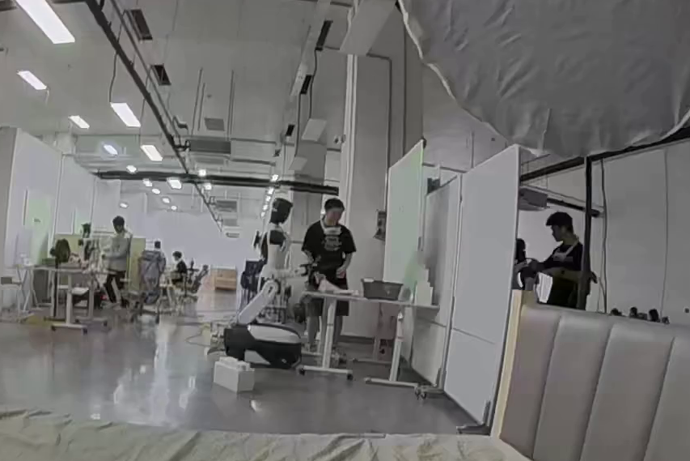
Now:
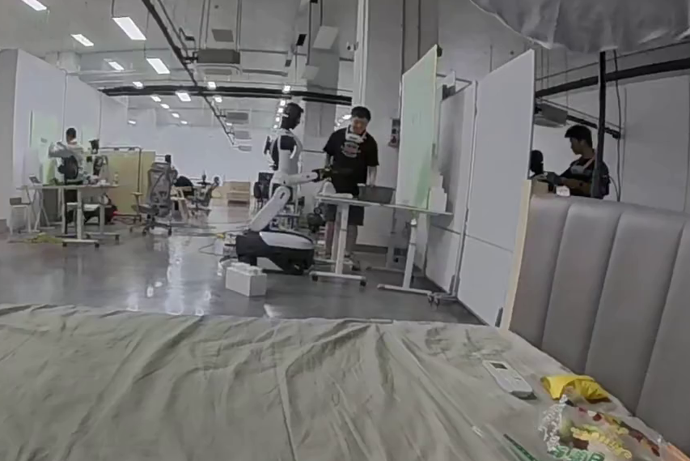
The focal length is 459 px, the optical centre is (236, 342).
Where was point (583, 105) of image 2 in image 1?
[564, 187]
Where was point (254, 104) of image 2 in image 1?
[243, 193]
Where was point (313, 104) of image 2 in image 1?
[300, 195]
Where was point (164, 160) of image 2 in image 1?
[154, 247]
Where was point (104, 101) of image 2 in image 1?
[97, 184]
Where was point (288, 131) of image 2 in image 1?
[277, 226]
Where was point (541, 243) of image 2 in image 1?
[532, 354]
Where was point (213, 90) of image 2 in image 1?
[203, 178]
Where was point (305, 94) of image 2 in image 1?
[292, 184]
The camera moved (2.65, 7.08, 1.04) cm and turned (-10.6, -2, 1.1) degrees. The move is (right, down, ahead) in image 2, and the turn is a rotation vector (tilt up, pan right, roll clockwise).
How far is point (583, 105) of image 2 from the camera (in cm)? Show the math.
Match in image 1: (564, 187)
Lens distortion: too large to triangulate
Depth by eye ≈ 624.9 cm
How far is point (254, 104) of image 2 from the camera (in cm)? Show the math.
Match in image 1: (243, 193)
Lens distortion: too large to triangulate
Depth by eye ≈ 658.8 cm
